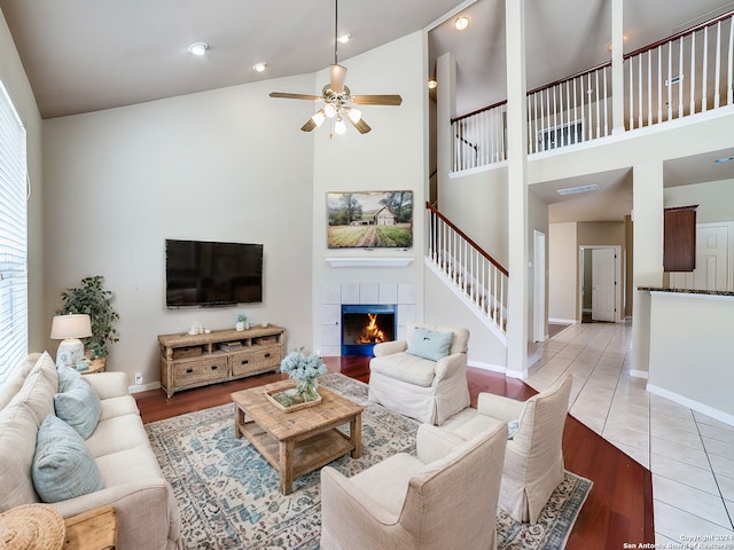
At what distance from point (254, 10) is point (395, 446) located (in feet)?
13.8

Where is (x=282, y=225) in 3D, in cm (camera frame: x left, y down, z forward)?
(128, -76, 500)

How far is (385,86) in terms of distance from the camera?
5.31 metres

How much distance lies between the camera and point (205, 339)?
388 centimetres

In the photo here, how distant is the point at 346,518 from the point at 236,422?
1702mm

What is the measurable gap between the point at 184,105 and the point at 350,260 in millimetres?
2958

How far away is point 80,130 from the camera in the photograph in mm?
3475

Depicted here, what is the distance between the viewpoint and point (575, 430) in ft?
9.41

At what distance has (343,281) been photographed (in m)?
5.29

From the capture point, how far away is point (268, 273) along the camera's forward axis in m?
4.90

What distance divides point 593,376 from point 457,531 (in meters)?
4.12

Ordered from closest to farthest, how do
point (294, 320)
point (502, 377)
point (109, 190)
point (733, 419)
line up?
point (733, 419) → point (109, 190) → point (502, 377) → point (294, 320)

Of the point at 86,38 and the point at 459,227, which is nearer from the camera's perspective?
the point at 86,38

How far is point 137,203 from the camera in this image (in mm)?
3797

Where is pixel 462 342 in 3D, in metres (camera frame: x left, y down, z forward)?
(-0.95, 0.67, 3.27)

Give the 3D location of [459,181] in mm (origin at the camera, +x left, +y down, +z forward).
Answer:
(-1693, -1714, 6027)

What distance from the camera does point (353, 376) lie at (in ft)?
14.4

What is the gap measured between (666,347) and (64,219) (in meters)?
6.56

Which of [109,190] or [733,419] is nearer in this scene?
[733,419]

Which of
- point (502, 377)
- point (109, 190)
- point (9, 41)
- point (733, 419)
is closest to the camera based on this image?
point (9, 41)

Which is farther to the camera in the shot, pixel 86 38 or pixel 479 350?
pixel 479 350

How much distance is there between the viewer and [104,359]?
3.40 metres

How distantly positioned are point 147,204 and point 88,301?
124 cm
